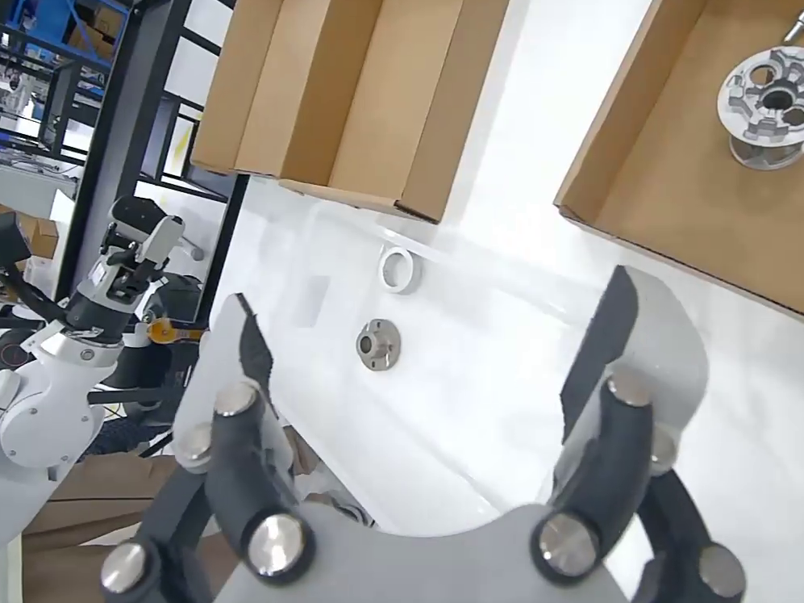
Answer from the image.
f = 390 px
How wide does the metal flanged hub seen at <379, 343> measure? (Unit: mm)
approx. 48 millimeters
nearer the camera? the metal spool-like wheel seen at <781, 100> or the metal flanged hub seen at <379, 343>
the metal spool-like wheel
